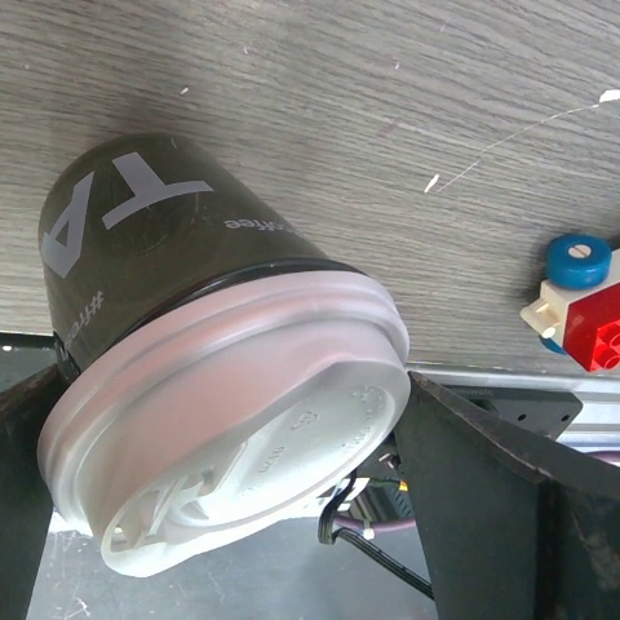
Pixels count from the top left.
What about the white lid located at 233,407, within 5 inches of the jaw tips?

Yes

